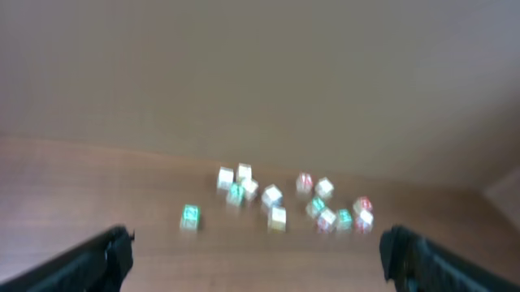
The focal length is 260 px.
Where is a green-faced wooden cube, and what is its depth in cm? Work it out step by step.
Location: (190, 219)
Edges: (189, 229), (192, 205)
Size in the image = sqrt((192 - 189)^2 + (229 - 205)^2) = 24 px
Physical size: about 4.4 cm
Depth = focal length * physical size / size in the image = 260 * 4.4 / 24 = 47.7 cm
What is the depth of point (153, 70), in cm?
47.9
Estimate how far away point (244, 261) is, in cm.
47.4
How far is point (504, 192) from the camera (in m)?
0.873
